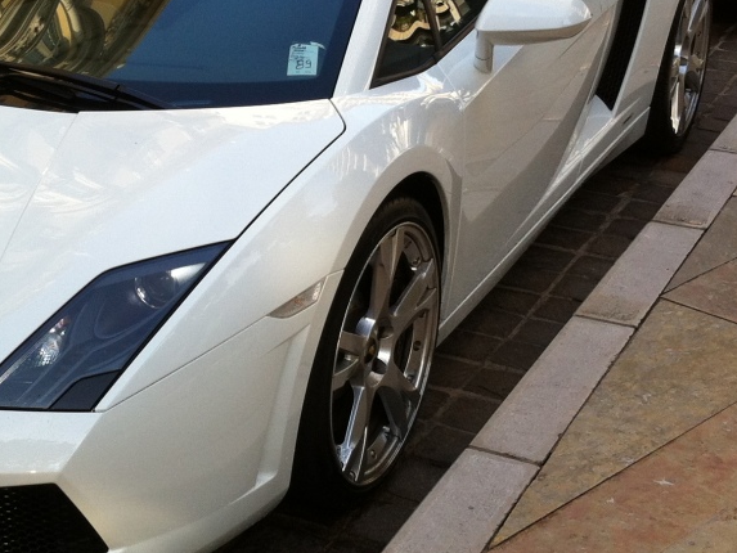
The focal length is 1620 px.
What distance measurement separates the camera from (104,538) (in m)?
2.91

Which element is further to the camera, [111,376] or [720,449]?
[720,449]

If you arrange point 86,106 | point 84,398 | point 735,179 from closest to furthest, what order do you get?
point 84,398 < point 86,106 < point 735,179

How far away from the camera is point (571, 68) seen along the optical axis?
4878 mm

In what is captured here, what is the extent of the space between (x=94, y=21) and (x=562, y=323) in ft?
6.04

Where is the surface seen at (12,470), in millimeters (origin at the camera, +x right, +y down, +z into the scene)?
(-614, 335, 2769)

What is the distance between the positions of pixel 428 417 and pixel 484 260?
0.45 m

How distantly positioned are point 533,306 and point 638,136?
1.31 metres

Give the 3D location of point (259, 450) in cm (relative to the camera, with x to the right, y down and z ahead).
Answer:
(-22, 34, 321)

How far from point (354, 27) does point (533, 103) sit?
0.93 meters

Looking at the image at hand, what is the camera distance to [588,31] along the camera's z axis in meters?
5.00

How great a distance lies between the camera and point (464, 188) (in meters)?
4.09

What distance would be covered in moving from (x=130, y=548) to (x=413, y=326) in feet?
3.80

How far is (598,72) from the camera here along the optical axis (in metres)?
5.26

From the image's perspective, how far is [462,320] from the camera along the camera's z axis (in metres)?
4.42

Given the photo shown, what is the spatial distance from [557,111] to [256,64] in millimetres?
1396

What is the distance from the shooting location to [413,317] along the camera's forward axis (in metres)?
3.89

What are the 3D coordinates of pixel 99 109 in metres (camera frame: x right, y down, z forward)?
(-0.58, -0.36, 3.46)

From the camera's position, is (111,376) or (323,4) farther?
(323,4)

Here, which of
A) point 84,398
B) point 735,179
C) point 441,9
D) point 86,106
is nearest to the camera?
point 84,398

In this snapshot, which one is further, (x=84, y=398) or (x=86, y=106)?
(x=86, y=106)

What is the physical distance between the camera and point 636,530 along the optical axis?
12.4 feet

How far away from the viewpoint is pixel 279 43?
372 cm
